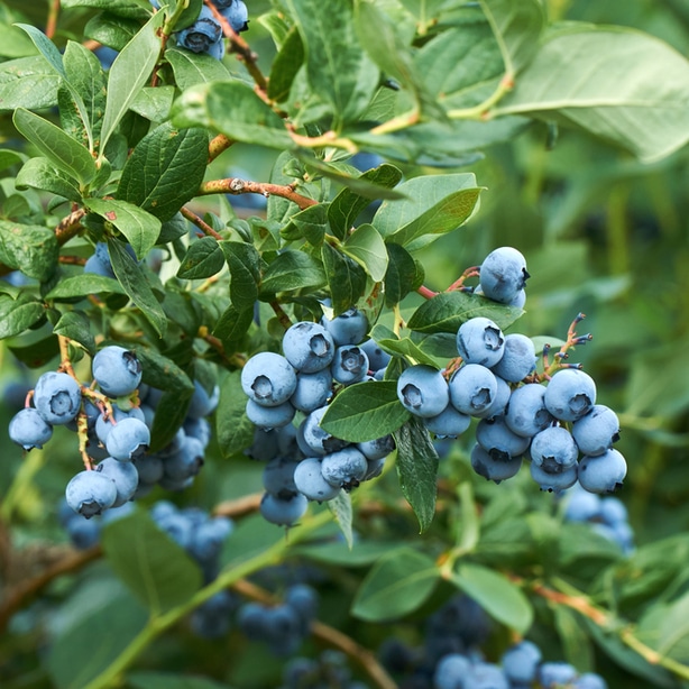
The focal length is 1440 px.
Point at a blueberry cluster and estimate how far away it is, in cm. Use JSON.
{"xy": [516, 400], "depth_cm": 41.6}
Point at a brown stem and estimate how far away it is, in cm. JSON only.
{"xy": [256, 190], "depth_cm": 42.1}
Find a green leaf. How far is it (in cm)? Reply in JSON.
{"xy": [130, 74], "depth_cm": 41.4}
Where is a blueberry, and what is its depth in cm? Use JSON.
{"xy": [268, 379], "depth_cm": 41.4}
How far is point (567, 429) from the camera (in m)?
0.422
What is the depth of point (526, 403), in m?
0.413
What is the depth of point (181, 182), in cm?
42.2
